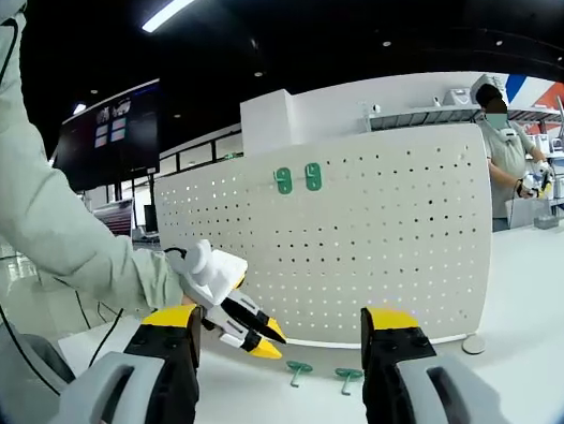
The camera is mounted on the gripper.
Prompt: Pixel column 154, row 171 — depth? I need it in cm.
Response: 62.5

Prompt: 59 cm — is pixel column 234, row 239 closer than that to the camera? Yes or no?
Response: yes

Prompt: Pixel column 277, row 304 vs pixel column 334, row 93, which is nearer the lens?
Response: pixel column 277, row 304

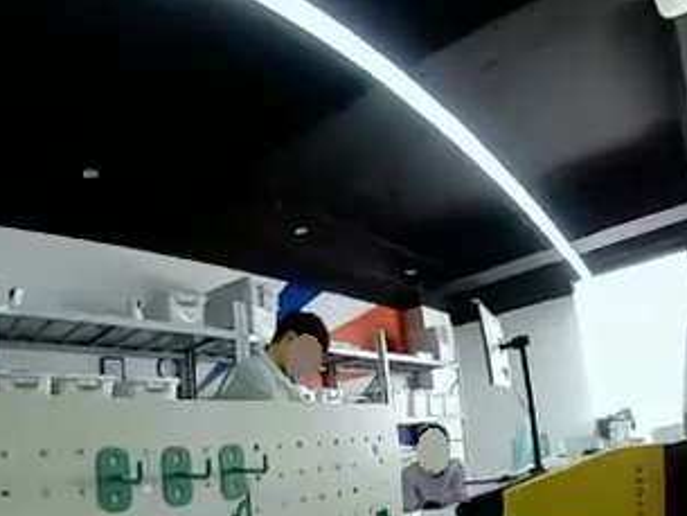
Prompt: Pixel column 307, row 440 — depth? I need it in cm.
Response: 41.2

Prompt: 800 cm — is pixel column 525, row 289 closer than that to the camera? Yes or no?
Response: yes

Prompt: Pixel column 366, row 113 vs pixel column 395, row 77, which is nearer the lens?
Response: pixel column 395, row 77

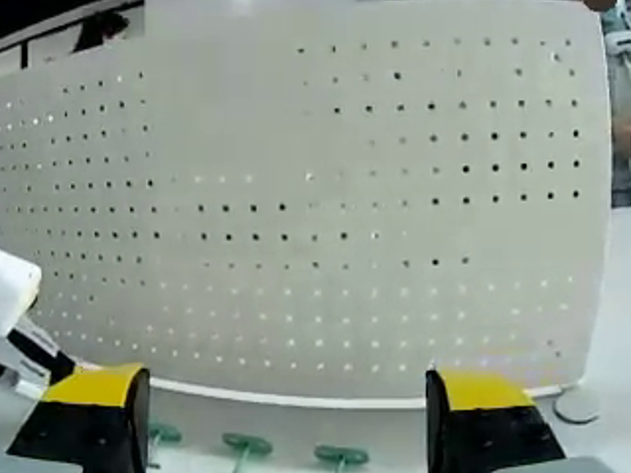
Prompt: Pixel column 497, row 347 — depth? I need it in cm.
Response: 35.8

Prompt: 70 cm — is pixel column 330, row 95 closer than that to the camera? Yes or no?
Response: yes

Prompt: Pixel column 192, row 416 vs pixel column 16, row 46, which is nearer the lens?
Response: pixel column 192, row 416

